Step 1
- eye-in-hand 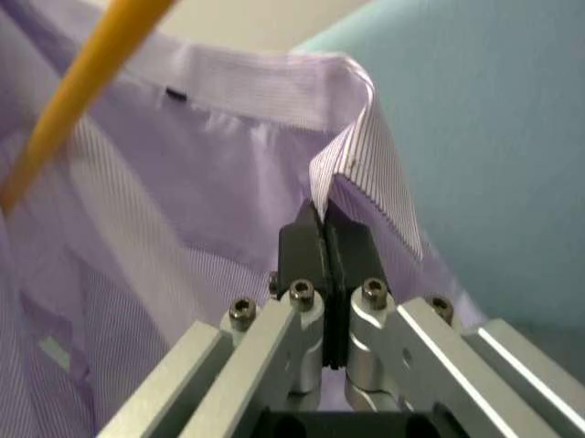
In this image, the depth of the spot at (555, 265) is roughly 37.4 centimeters.
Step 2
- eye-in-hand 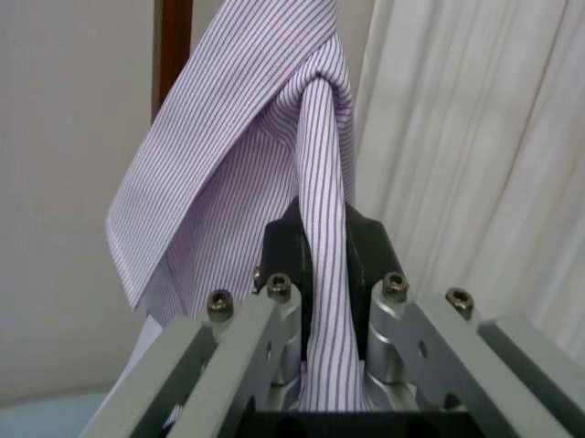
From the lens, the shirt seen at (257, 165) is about 14.8 centimeters away.
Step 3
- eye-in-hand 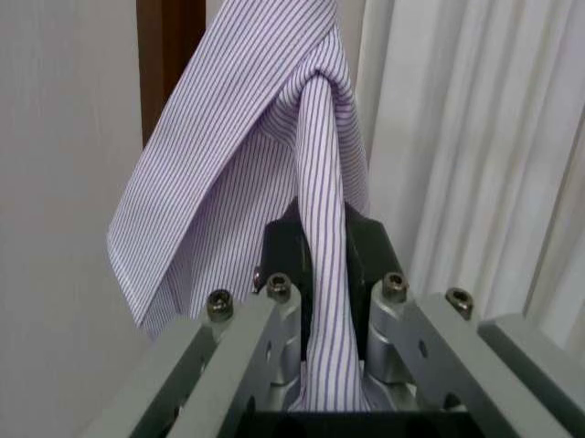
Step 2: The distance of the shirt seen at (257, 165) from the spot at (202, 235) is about 4.3 centimeters.
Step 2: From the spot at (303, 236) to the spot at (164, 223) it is 7.6 centimeters.
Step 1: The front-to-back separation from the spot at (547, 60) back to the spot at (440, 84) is 6.9 centimeters.
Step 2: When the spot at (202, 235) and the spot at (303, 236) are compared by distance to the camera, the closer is the spot at (303, 236).
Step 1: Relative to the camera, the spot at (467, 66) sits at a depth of 36.8 centimeters.
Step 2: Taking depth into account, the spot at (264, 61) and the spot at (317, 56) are 2.3 centimeters apart.
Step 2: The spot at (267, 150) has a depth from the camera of 14.6 centimeters.
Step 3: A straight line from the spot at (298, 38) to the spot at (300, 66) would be 0.8 centimeters long.
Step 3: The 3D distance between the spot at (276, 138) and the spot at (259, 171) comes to 1.5 centimeters.
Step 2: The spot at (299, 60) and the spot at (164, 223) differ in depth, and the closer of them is the spot at (299, 60).
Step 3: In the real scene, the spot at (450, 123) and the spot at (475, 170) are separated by 6.2 centimeters, point to point.
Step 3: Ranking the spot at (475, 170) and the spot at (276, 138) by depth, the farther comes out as the spot at (475, 170).
